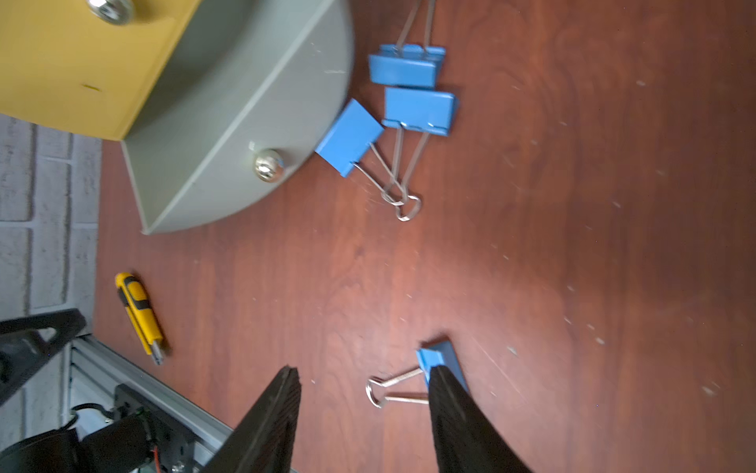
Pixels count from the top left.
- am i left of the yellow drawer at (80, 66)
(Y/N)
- N
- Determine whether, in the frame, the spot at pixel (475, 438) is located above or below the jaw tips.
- below
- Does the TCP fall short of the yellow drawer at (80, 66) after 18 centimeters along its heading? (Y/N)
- N
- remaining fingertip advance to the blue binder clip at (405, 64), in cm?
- roughly 16.1 centimeters
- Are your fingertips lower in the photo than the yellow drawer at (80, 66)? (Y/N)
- Y
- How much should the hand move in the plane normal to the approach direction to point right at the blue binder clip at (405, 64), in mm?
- 27 millimeters to the right and 103 millimeters up
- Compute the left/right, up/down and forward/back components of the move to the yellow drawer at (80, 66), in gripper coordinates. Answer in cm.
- 19.1 centimeters to the left, 10.2 centimeters up and 13.8 centimeters forward
